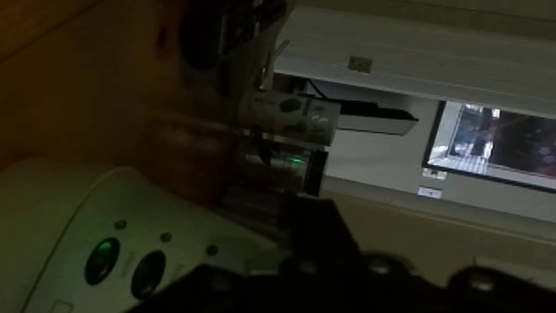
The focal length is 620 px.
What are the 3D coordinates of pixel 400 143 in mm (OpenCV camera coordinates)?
(553, -59, 2972)

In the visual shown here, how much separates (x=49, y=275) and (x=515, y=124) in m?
2.80

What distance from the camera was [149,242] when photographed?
195 millimetres

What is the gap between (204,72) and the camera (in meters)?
0.46

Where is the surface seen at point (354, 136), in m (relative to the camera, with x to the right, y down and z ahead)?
(0.349, -0.091, 2.993)

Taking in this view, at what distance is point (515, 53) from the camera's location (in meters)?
1.61

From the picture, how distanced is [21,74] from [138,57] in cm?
11.3

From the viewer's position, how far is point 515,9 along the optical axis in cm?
170.5

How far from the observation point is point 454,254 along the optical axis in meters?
0.82

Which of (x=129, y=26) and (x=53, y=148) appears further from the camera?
(x=129, y=26)

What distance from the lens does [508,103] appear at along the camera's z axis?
173.7cm

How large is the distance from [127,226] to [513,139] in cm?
282.0

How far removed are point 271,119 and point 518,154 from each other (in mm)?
2478

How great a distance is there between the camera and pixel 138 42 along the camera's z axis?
330 millimetres

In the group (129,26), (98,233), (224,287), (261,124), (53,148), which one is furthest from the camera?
(261,124)

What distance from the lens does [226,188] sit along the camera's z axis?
60.2 cm

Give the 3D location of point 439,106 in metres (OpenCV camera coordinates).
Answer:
(0.696, -0.220, 2.850)

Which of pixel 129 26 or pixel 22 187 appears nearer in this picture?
pixel 22 187

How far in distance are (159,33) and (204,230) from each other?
0.19 m

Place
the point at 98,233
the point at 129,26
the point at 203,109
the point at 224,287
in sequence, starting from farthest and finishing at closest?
the point at 203,109
the point at 129,26
the point at 98,233
the point at 224,287

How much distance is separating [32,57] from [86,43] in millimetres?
44

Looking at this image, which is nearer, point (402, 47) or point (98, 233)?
point (98, 233)

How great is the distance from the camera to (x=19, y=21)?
0.716 ft
